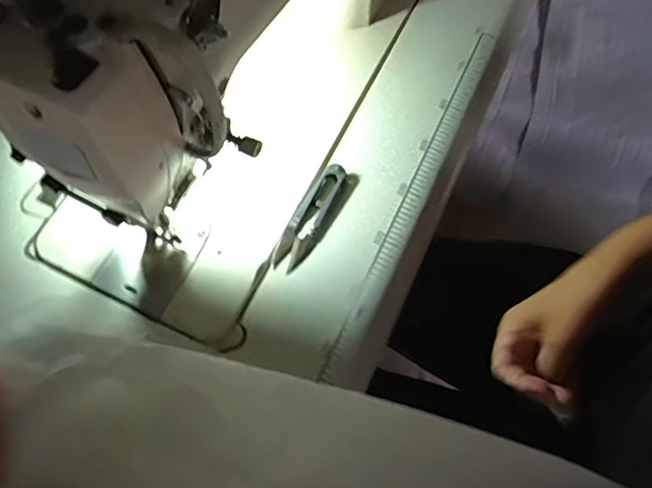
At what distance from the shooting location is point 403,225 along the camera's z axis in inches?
18.64

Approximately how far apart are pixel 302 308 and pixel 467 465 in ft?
0.614

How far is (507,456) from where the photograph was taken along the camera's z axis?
0.269 metres

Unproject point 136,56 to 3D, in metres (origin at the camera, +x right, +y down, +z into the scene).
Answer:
(-0.087, -0.087, 0.255)

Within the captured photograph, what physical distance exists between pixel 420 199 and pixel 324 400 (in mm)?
230

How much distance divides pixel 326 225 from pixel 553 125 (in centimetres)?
50.6

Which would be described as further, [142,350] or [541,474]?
[142,350]

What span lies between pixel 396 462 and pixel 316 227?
0.213 metres

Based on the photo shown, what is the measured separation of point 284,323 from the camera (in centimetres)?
42.9

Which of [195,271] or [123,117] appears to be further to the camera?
[195,271]

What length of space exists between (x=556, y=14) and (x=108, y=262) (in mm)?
750

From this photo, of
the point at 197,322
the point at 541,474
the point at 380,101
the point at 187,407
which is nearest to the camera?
the point at 541,474

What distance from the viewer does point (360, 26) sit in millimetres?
561

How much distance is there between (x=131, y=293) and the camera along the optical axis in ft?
1.420

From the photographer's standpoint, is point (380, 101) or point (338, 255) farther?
point (380, 101)

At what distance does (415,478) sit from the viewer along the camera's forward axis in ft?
0.952

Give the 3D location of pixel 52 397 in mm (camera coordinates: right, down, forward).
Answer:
(-178, 100, 367)

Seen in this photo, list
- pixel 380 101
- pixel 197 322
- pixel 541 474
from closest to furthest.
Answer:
1. pixel 541 474
2. pixel 197 322
3. pixel 380 101

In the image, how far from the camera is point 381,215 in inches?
18.71

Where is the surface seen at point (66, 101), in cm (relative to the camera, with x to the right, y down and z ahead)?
(-11.4, -6.3, 24.3)

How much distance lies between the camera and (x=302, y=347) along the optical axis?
1.393 ft

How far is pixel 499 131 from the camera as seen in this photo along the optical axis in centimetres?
81.7

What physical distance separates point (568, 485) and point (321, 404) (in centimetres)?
12.3
